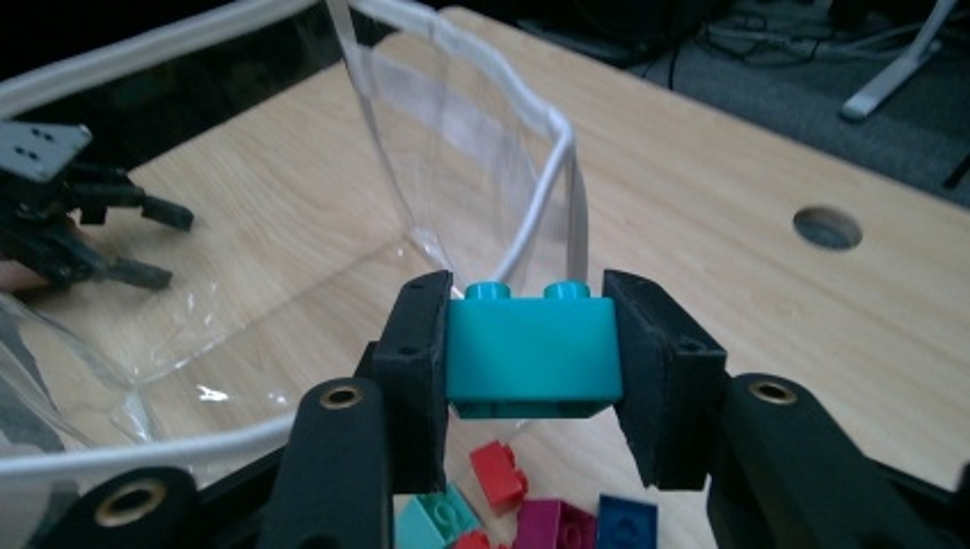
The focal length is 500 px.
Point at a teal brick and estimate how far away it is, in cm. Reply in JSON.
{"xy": [531, 344], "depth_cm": 9.1}
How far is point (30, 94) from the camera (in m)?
0.223
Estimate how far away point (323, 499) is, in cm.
5.1
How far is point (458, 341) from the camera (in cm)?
9.1
